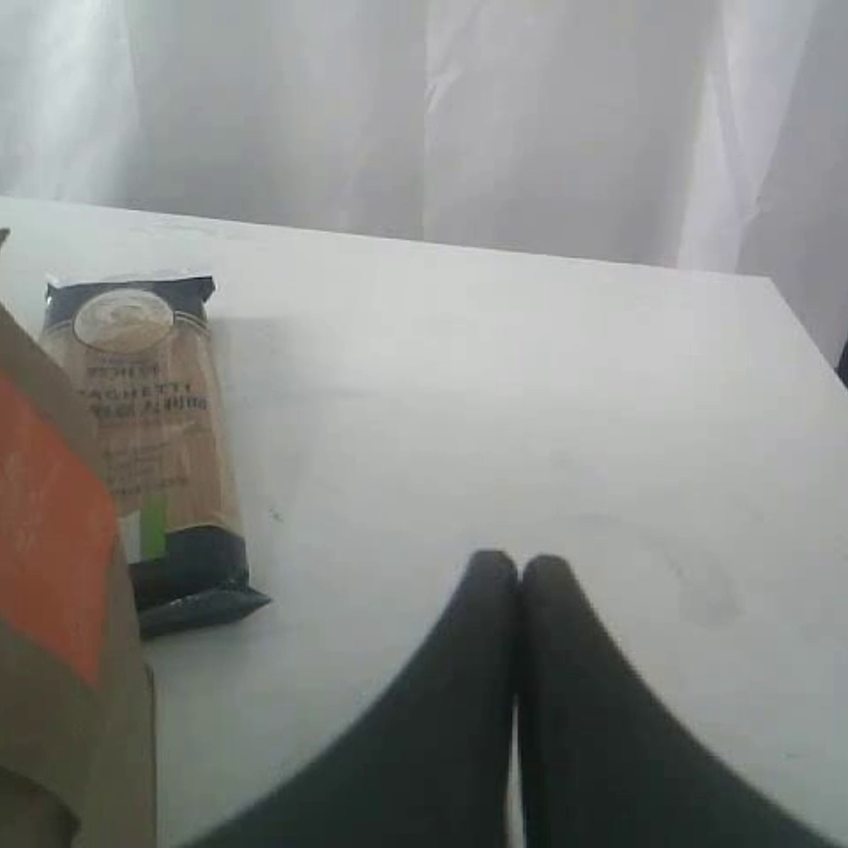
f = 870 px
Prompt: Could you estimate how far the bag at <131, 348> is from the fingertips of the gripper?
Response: 16.0 inches from the fingertips.

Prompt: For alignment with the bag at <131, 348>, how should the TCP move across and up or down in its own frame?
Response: You'd move 8.0 inches left and 2.8 inches down.

